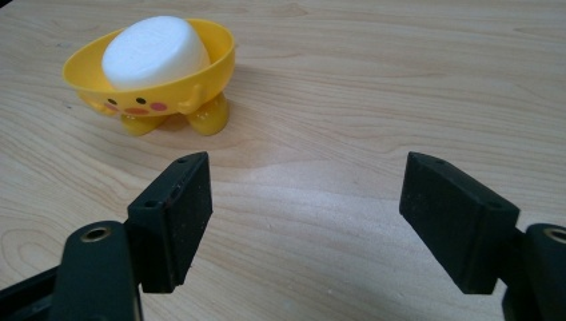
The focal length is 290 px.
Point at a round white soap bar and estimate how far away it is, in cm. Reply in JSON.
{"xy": [156, 52], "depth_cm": 17.4}
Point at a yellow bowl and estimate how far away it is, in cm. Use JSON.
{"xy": [190, 96], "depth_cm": 17.8}
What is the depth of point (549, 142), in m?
0.166
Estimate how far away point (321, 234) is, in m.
0.159
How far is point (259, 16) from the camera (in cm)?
29.8
